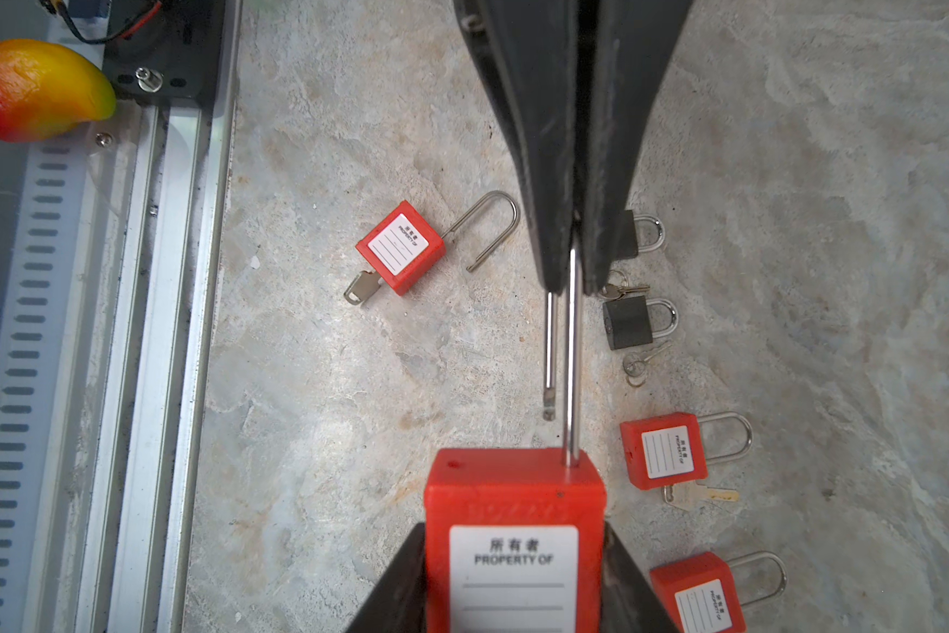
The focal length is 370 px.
[request] In the photo, compared with the black padlock located at (x=627, y=320), is the red padlock located at (x=663, y=447) down or up?
[reply] Down.
[request] Which horizontal side of the black padlock located at (x=627, y=320) does the robot's hand occupy in the photo?
[reply] Left.
[request] In this photo, would you say the black padlock located at (x=627, y=320) is down or up from the key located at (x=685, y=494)?
[reply] Up.
[request] Considering only the image, should the red padlock located at (x=663, y=447) be slid left or right to align with the gripper?
[reply] Left.
[request] Which side of the frame should the key be slid toward to align with the gripper?
[reply] Left.
